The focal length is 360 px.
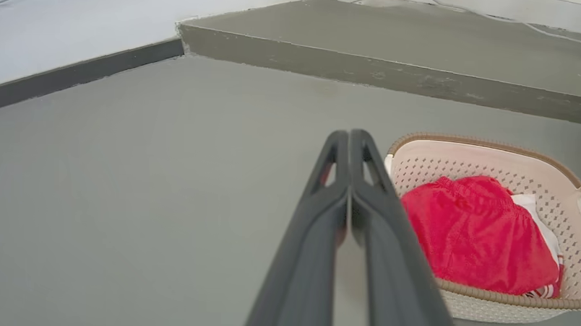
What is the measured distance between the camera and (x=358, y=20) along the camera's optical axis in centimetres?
83.2

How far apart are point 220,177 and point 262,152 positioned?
0.087 meters

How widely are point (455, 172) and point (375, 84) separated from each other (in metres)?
0.310

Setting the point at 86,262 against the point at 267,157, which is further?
the point at 267,157

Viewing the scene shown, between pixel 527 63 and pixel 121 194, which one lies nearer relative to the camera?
pixel 121 194

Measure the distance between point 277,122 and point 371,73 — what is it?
24.0cm

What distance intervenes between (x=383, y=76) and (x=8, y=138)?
716 mm

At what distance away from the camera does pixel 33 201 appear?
1.926ft

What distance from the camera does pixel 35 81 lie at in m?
0.715

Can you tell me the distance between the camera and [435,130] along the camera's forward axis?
0.694 m

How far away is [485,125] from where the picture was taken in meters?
0.706

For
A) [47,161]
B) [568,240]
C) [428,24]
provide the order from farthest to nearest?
[428,24], [47,161], [568,240]

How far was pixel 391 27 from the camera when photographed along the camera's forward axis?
2.681ft

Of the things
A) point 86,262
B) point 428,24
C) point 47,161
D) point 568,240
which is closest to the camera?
point 568,240

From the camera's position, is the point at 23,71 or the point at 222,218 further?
the point at 23,71

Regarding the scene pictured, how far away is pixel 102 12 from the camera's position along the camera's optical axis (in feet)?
2.240

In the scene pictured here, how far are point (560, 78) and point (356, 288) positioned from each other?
0.661 meters

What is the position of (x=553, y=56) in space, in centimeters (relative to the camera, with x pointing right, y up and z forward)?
(64.7, 25.8, 76.7)

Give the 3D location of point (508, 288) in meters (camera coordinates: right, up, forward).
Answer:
(0.270, -0.159, 0.424)

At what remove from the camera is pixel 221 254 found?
54.1 cm

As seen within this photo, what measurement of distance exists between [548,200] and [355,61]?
448 mm

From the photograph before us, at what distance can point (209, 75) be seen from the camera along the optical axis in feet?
2.576

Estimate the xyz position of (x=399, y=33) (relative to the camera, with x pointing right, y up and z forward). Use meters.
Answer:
(0.262, 0.312, 0.800)
